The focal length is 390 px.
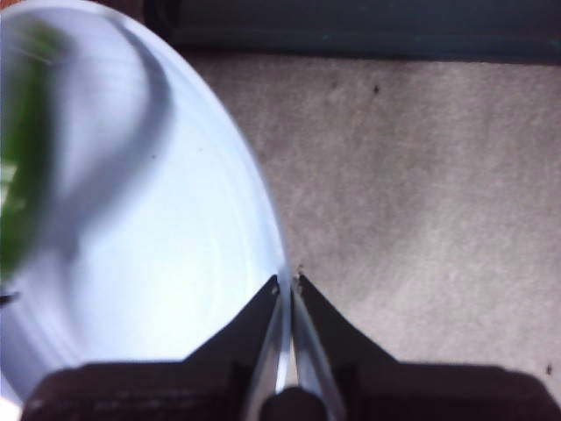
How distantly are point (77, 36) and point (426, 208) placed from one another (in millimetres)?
178

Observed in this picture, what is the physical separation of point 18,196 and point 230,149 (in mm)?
109

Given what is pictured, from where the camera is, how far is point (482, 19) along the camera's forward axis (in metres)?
0.193

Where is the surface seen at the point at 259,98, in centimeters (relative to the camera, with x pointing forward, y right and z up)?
(24.4, -1.7, 6.8)

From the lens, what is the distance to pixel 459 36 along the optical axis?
0.198 metres

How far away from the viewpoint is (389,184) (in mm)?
219

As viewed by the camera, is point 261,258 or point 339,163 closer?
point 261,258

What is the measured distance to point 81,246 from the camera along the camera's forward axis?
0.181 m

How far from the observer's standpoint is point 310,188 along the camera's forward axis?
0.237m

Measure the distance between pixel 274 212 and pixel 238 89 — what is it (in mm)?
139

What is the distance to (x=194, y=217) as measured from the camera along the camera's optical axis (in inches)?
6.21

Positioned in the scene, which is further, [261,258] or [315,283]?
[315,283]

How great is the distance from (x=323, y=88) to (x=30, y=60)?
5.62 inches

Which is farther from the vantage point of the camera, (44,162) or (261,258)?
(44,162)

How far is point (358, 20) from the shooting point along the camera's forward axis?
21.5cm

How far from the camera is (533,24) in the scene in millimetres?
185

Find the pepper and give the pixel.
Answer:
(22, 175)

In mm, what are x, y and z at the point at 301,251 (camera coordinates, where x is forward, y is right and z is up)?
(242, 9, -26)
